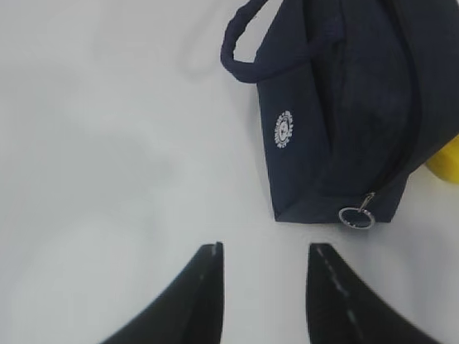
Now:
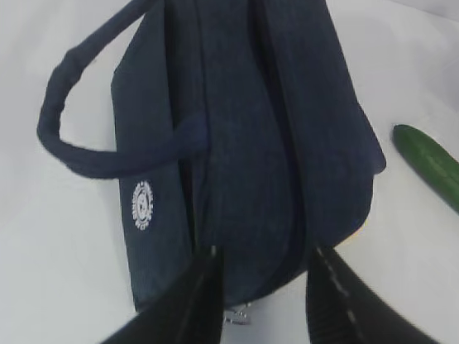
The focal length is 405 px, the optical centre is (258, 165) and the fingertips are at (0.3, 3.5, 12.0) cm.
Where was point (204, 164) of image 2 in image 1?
[341, 50]
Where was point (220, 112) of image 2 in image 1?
[352, 18]
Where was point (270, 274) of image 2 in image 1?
[391, 148]
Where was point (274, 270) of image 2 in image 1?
[396, 141]
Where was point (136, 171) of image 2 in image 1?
[289, 69]
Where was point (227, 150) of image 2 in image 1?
[359, 41]
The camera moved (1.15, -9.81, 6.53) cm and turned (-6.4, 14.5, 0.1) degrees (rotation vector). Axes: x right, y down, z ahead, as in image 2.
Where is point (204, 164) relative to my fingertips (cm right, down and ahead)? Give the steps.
Same point in image 1: (341, 50)
Lens distortion: small
Without the rotation = (341, 50) rotated by (6.4, -14.5, -0.1) degrees = (238, 2)
Disparity in y = 2 − 164 = -162 px
Pixels from centre = 2 − 165 = -163 px
Depth = (focal length × move down − pixels from centre × move ahead) ÷ disparity = (405 × (-9.81) − (-163) × 6.53) ÷ (-162) = (-3973.05 − (-1064.39)) ÷ (-162) = -2908.66 ÷ (-162) = 18.0 cm
Right of the camera = (x − centre x) × depth ÷ focal length = (204 − 258) × 18.0 ÷ 405 = -2.4 cm
Down from the camera = (y − centre y) × depth ÷ focal length = (164 − 165) × 18.0 ÷ 405 = 0.0 cm
Offset = (right, down, depth) − fingertips = (-2.4, 0.0, 18.0) − (0.3, 3.5, 12.0) = (-2.7, -3.5, 6.0) cm
Between the fingers? no
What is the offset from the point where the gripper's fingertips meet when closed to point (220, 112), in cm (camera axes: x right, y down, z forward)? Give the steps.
Same point in image 1: (352, 18)
Lens distortion: small
Without the rotation = (352, 18) rotated by (6.4, -14.5, -0.1) degrees = (249, -31)
Disparity in y = -31 − 112 = -143 px
Pixels from centre = -31 − 165 = -196 px
Depth = (focal length × move down − pixels from centre × move ahead) ÷ disparity = (405 × (-9.81) − (-196) × 6.53) ÷ (-143) = (-3973.05 − (-1279.88)) ÷ (-143) = -2693.17 ÷ (-143) = 18.8 cm
Right of the camera = (x − centre x) × depth ÷ focal length = (220 − 258) × 18.8 ÷ 405 = -1.8 cm
Down from the camera = (y − centre y) × depth ÷ focal length = (112 − 165) × 18.8 ÷ 405 = -2.5 cm
Offset = (right, down, depth) − fingertips = (-1.8, -2.5, 18.8) − (0.3, 3.5, 12.0) = (-2.1, -6.0, 6.8) cm
Between the fingers? no
